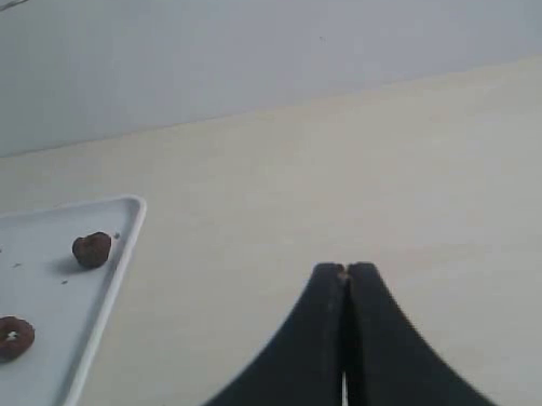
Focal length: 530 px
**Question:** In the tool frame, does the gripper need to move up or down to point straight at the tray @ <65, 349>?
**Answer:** It's down in the gripper's frame.

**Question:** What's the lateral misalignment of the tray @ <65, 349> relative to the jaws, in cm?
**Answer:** Something like 18.9 centimeters left.

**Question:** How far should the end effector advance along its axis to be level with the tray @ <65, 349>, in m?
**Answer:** 0.200 meters from the fingertips.

